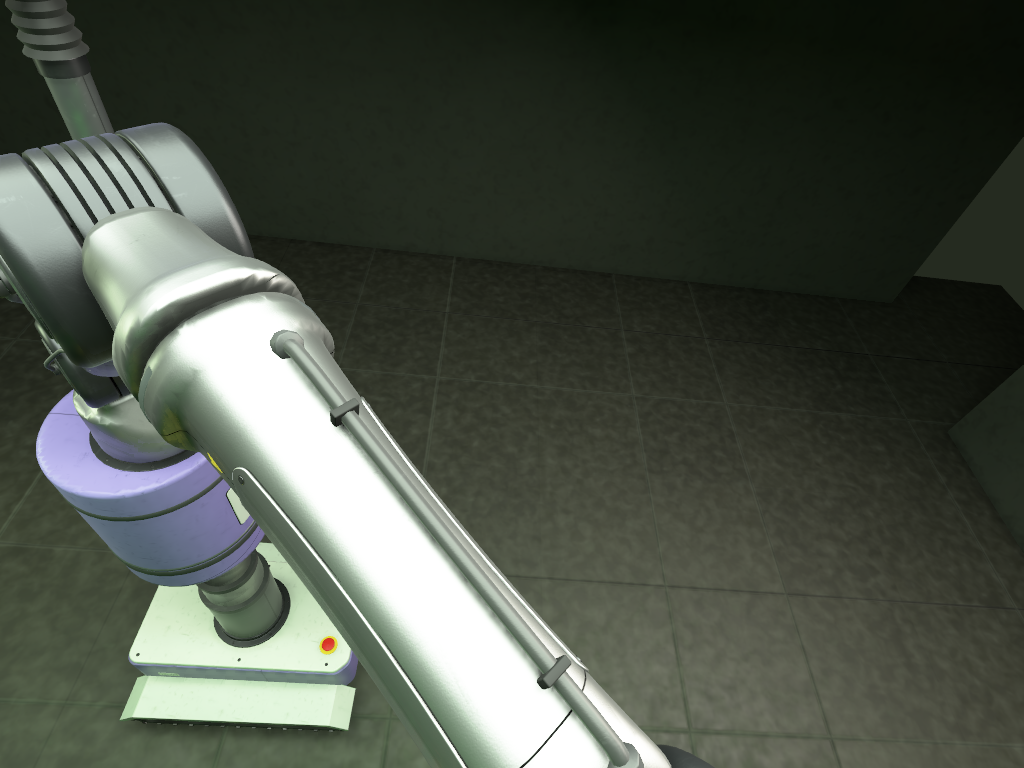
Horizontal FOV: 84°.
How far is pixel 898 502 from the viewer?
2.38 meters

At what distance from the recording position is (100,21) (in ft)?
7.68

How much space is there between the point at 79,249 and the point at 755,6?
2.73 meters

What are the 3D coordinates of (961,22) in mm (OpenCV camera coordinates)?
(1825, -1468, 2294)

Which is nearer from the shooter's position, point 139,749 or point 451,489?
point 139,749

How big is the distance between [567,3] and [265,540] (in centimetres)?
235.2

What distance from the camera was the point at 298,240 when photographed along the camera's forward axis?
310.4cm

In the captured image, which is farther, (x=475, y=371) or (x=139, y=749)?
(x=475, y=371)

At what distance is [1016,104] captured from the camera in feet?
8.29

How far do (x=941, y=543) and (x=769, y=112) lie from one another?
1978mm

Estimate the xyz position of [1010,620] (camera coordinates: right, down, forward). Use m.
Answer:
(1.836, 0.871, 2.081)

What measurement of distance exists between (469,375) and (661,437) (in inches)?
35.33

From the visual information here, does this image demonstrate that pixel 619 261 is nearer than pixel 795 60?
No

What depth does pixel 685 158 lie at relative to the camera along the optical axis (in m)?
2.73

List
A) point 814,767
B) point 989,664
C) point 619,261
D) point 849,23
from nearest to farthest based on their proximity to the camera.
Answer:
point 814,767 → point 989,664 → point 849,23 → point 619,261

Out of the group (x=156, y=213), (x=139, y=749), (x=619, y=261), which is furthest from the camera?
(x=619, y=261)

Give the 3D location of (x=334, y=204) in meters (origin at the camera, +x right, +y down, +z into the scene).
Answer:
(-0.926, -0.936, 2.946)

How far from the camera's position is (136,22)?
234.1 cm

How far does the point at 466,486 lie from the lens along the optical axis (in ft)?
7.19

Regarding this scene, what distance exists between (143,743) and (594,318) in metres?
2.41

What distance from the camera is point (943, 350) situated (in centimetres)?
312.2

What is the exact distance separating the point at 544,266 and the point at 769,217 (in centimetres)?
120.9

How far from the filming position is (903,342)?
10.262 feet
